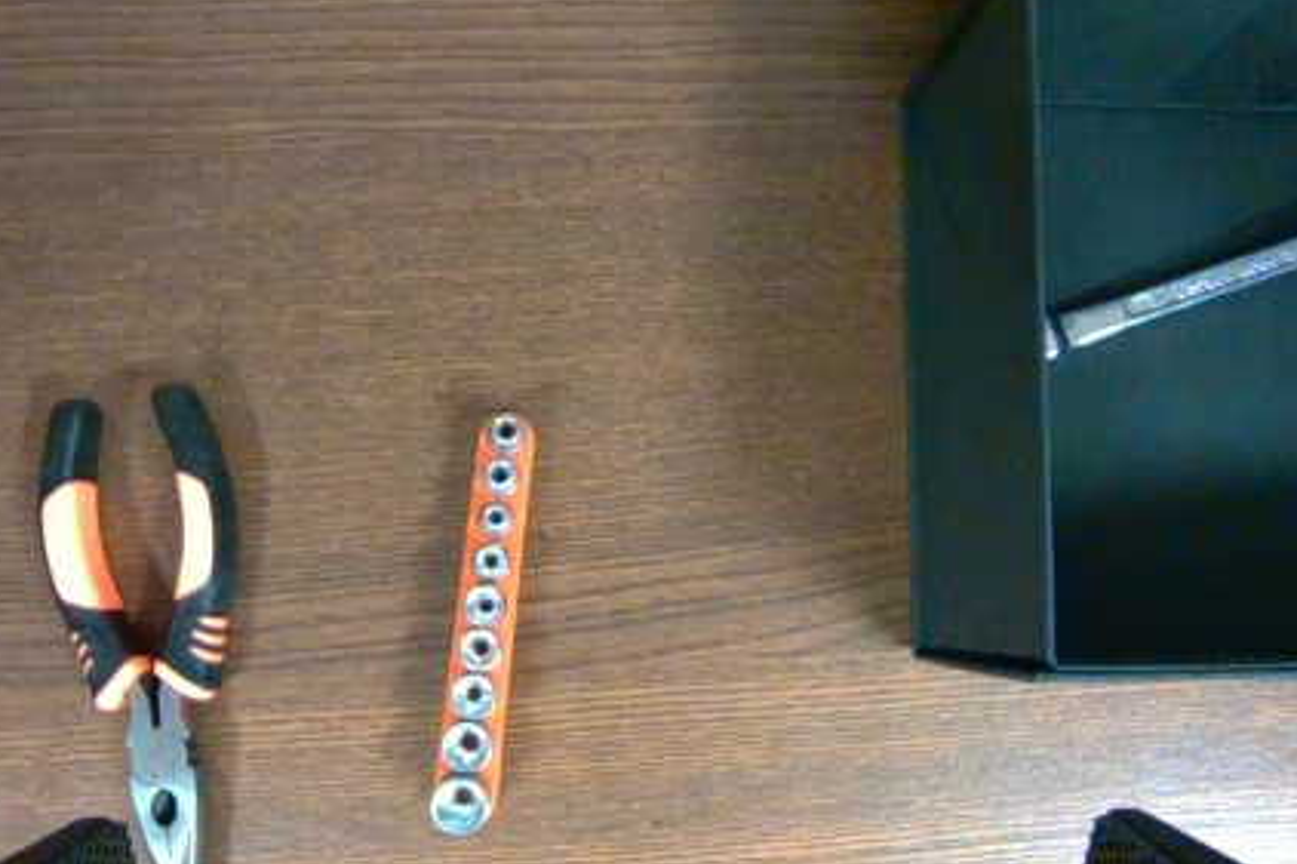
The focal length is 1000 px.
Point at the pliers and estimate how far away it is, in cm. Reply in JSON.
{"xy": [139, 681], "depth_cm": 28.3}
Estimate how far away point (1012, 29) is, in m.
0.248
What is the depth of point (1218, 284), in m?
0.312
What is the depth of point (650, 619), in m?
0.305
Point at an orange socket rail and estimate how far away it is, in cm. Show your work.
Pixel: (502, 481)
Endpoints: (460, 835), (511, 417)
Span in the image = √((511 − 460)² + (835 − 417)²) = 421 px
Real span ≈ 12.1 cm
Distance from the camera = focal length × real span ÷ span in the image = 1000 × 12.1 ÷ 421 = 28.7 cm
